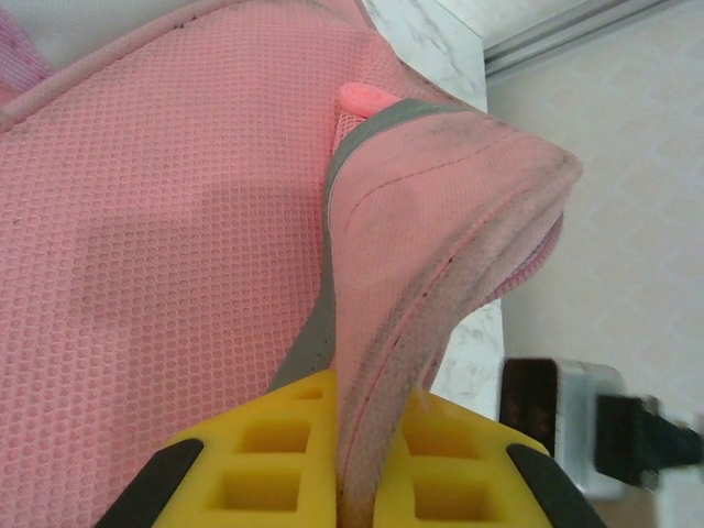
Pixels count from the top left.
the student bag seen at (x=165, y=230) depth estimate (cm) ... 14.2
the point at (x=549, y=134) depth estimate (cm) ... 56.9
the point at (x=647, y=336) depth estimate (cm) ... 48.4
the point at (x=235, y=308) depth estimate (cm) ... 14.3
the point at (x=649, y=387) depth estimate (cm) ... 47.9
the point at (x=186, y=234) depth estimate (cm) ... 14.4
